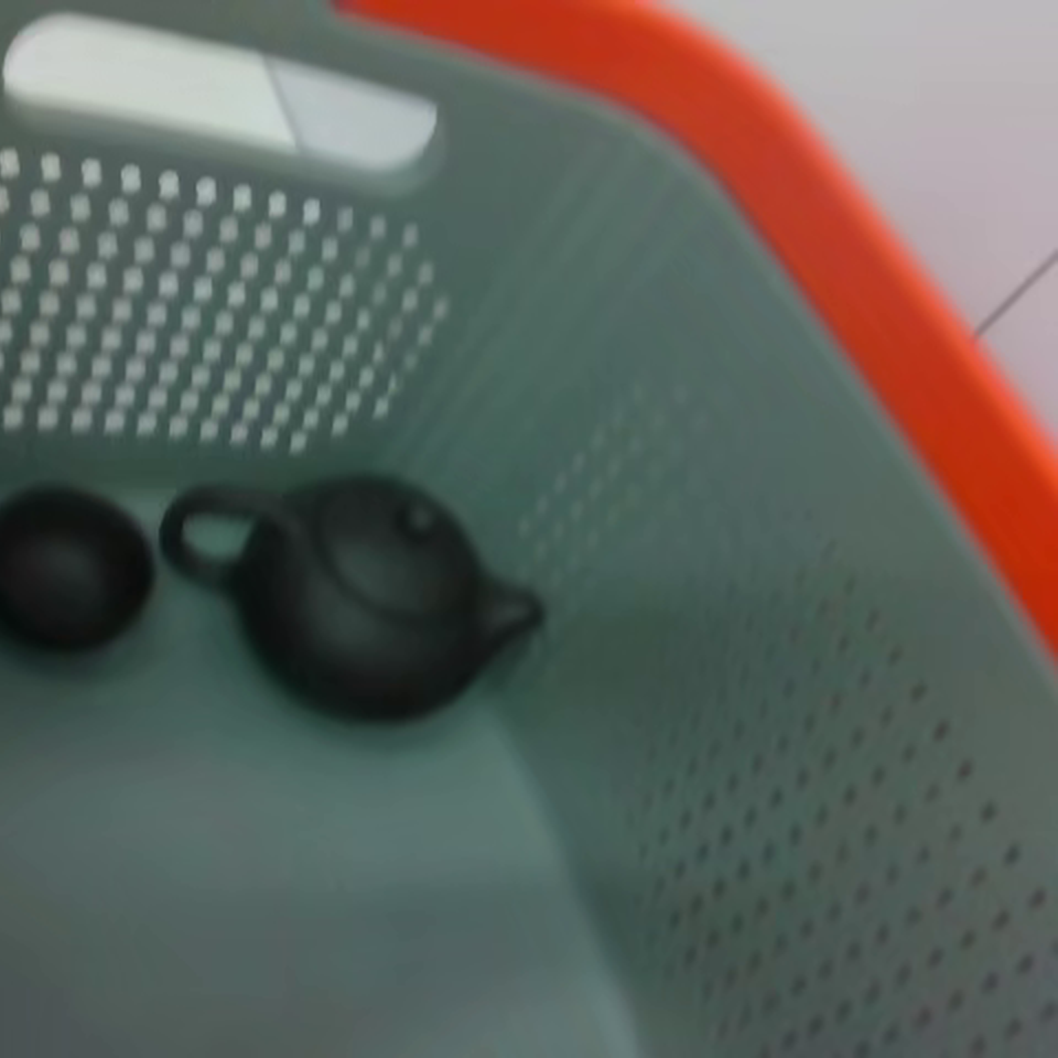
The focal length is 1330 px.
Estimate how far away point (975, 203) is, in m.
0.356
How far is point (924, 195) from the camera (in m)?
0.368
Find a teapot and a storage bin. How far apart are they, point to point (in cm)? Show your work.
Teapot: pixel (364, 596), depth ≈ 37.9 cm
Storage bin: pixel (737, 816), depth ≈ 35.2 cm
Gap in the image plane ≈ 11.3 cm
Depth gap = 37.9 - 35.2 = 2.7 cm
Total distance = √(gap in the image plane² + depth gap²) = √(11.3² + 2.7²) = 11.6 cm
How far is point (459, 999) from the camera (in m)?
0.366
